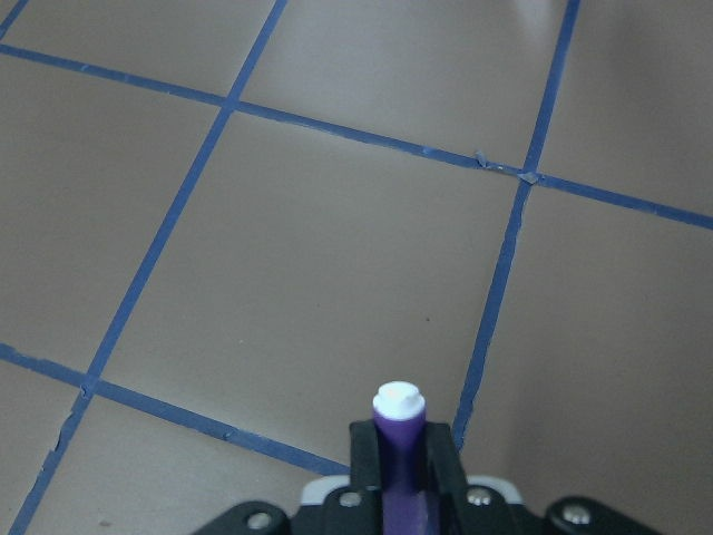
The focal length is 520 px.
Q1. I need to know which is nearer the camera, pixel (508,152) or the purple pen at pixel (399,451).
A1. purple pen at pixel (399,451)

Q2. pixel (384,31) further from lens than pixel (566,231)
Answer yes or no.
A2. yes

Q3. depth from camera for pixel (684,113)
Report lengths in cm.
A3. 39.8

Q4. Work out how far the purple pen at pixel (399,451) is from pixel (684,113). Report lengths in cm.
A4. 39.2

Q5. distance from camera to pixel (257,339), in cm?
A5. 35.4

